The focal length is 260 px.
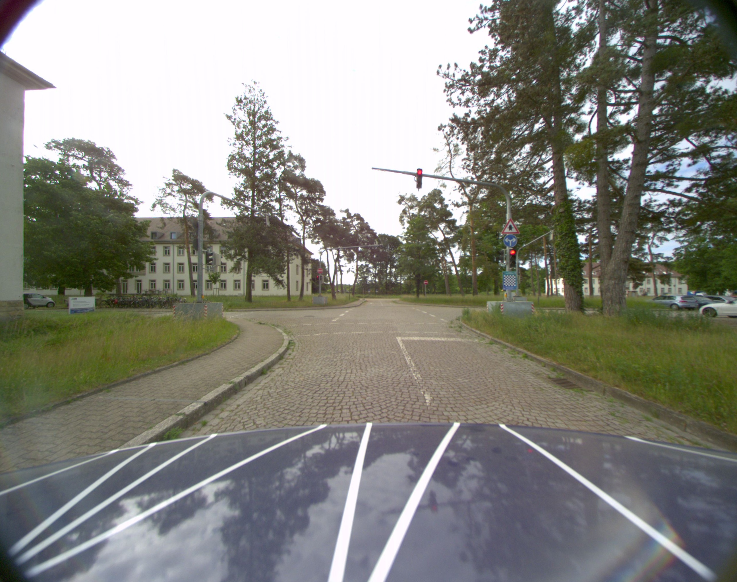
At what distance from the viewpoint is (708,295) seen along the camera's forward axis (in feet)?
233

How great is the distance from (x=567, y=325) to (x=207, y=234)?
50151 mm

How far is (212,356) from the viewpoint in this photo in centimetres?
642

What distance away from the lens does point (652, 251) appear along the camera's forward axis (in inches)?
2605

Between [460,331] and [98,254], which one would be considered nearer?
[460,331]

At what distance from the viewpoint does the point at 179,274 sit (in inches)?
2095

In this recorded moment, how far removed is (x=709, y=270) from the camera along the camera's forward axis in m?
70.2

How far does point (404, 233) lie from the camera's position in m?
42.3

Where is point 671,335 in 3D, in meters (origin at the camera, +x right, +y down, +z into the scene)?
(9.05, 1.24, 7.77)

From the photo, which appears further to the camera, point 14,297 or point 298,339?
point 14,297

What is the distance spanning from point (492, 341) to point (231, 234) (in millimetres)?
28788

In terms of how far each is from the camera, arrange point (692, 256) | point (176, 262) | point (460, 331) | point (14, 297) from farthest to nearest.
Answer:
point (692, 256), point (176, 262), point (14, 297), point (460, 331)

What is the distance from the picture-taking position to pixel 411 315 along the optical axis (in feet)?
59.4

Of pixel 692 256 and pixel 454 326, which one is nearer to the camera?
pixel 454 326

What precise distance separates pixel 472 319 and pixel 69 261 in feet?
100

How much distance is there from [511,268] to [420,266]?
1452 centimetres

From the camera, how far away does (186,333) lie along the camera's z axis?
6.68 meters

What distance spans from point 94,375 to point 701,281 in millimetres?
118370

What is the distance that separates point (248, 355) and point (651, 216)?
20.2 m

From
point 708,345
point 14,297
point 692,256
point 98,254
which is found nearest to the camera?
point 708,345

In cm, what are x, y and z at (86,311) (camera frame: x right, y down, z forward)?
(-1684, 103, 1538)

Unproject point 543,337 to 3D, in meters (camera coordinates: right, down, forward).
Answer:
(4.98, 1.26, 7.42)

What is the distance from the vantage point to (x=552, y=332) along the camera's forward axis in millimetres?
7719
